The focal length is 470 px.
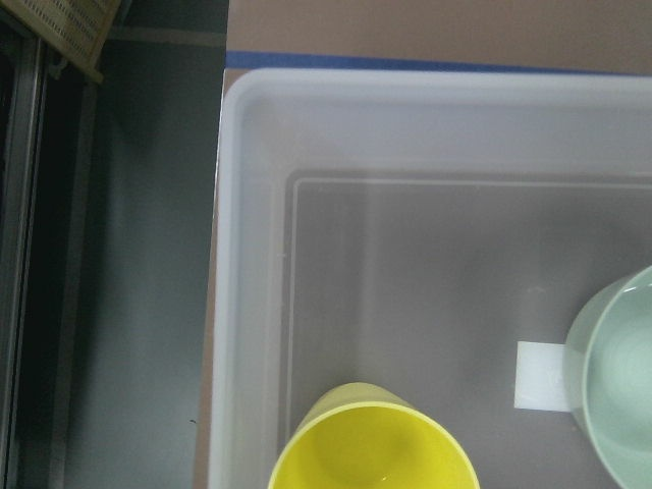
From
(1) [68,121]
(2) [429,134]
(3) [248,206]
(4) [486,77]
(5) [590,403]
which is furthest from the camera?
(1) [68,121]

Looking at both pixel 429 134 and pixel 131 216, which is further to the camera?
pixel 131 216

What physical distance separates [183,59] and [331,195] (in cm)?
99.1

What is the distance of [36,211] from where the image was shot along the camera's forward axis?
3.478 feet

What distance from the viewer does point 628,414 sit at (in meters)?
0.248

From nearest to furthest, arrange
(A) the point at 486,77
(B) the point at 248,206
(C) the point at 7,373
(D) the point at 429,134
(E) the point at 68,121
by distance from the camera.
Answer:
(A) the point at 486,77, (B) the point at 248,206, (D) the point at 429,134, (C) the point at 7,373, (E) the point at 68,121

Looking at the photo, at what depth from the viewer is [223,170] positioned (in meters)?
0.161

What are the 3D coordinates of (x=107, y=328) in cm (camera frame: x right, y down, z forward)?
(-48.6, 18.0, 105.1)

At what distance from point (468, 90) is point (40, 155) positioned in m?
1.139

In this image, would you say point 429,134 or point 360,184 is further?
point 360,184

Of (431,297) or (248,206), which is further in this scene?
(431,297)

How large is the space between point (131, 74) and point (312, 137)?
105.2 centimetres

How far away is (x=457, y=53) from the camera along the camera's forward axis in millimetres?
265

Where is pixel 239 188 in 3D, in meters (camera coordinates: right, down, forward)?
(-0.031, -0.021, 0.170)

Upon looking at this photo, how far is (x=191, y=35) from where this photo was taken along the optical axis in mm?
1104

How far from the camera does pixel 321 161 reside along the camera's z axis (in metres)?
0.256

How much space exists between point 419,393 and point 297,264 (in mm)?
95

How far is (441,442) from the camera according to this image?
0.207 meters

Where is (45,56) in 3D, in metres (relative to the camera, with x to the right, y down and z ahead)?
(-0.618, -0.420, 1.036)

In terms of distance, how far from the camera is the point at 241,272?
6.96 inches

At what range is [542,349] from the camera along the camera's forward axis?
0.254 meters

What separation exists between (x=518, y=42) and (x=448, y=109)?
123 millimetres

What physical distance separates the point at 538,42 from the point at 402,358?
191 mm
